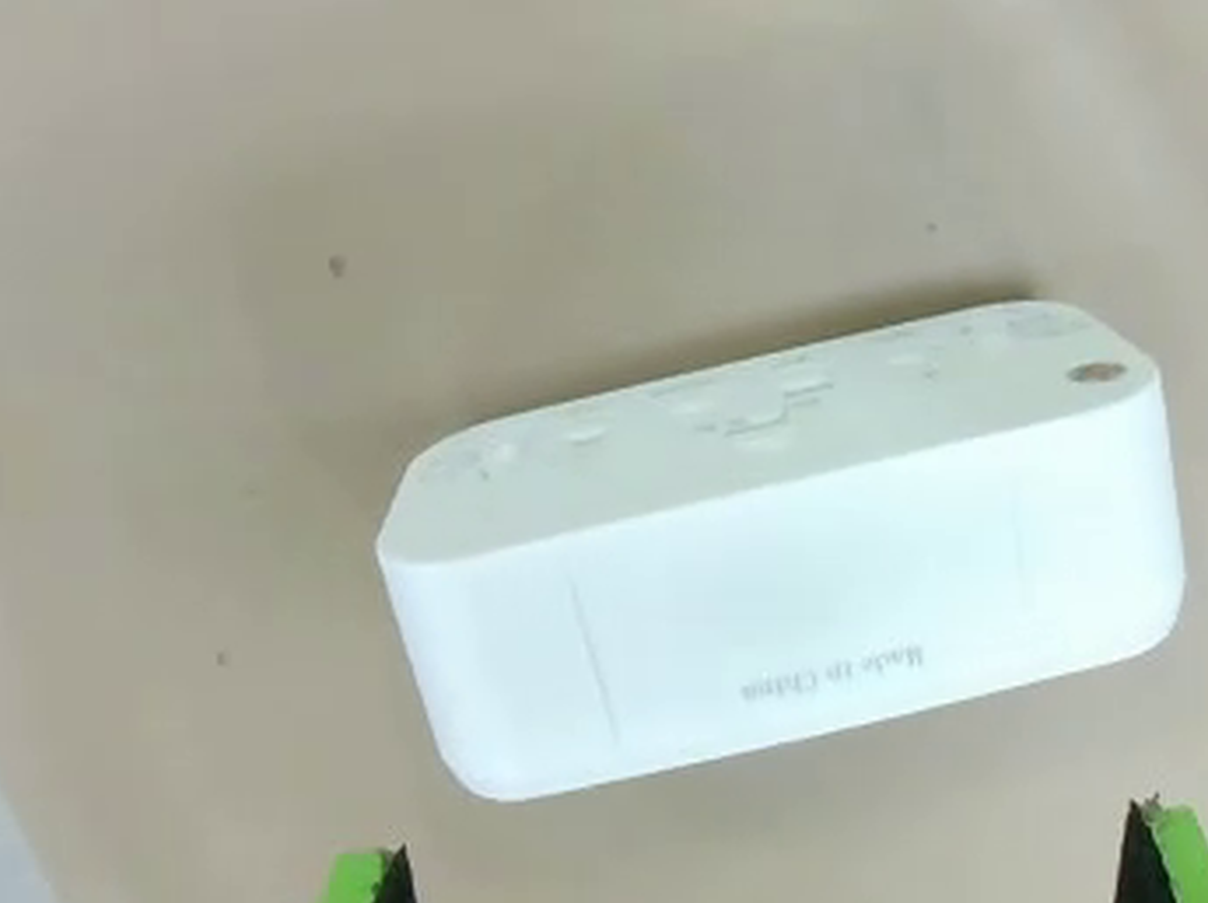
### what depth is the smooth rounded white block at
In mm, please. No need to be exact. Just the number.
196

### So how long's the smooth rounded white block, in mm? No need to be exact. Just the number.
129

